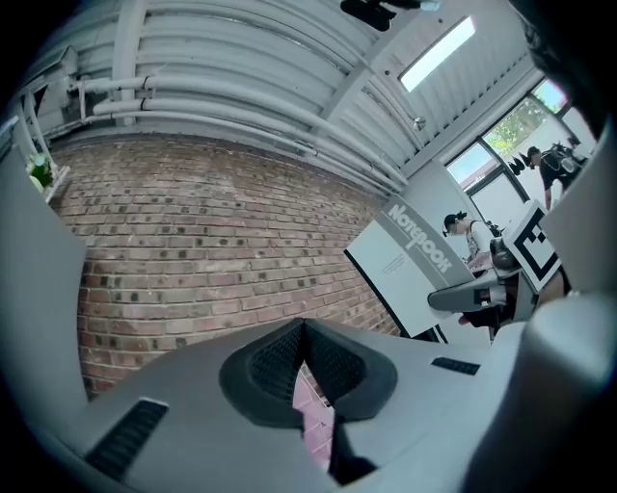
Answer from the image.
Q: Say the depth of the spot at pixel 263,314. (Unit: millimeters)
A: 583
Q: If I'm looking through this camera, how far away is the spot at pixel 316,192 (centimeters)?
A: 122.3
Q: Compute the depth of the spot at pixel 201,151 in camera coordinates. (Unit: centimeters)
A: 78.4
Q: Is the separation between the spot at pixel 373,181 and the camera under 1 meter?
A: no
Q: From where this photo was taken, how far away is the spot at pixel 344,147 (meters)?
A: 1.378
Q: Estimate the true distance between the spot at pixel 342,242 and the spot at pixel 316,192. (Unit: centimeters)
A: 49.9
